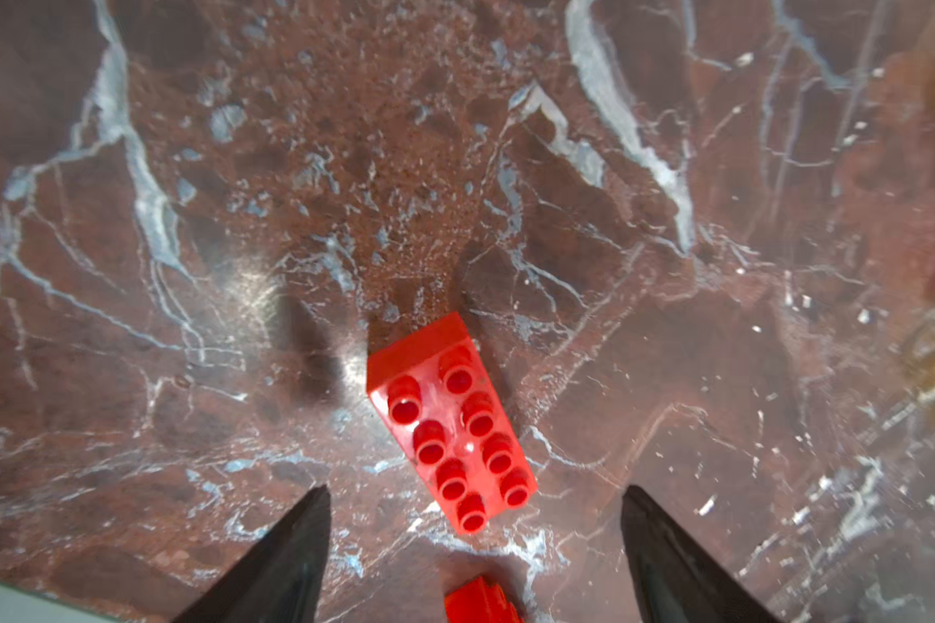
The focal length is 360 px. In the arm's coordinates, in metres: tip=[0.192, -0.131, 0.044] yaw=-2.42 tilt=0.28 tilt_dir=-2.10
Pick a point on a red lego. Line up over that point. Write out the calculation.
Red lego: at (430, 388)
Where the gripper would land: (455, 461)
Gap right in the picture: about -0.007 m
Gap up in the picture: about 0.024 m
Picture right, in the arm's axes = (cos(yaw), sin(yaw)) = (cos(-2.42), sin(-2.42)) = (-0.751, -0.661)
Picture up, in the arm's axes = (-sin(yaw), cos(yaw)) = (0.661, -0.751)
Move = gap right * picture right + gap up * picture up = -0.007 * (-0.751, -0.661) + 0.024 * (0.661, -0.751) = (0.021, -0.013) m
Goal = tip + move = (0.192, -0.131) + (0.021, -0.013) = (0.213, -0.144) m
Distance to move = sqrt(0.021^2 + (-0.013)^2) = 0.025 m
Lined up before the move (within 0.02 m)? 0.025 >= 0.02, so no
